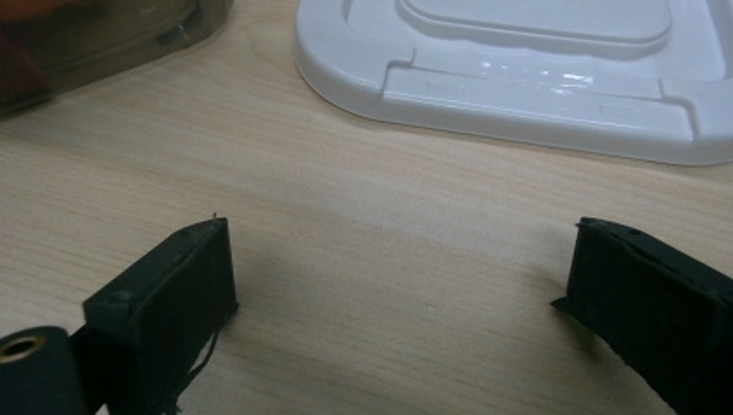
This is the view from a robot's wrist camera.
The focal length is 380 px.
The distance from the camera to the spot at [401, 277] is 10 cm.
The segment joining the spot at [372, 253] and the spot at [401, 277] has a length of 1 cm.
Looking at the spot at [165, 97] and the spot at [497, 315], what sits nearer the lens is the spot at [497, 315].
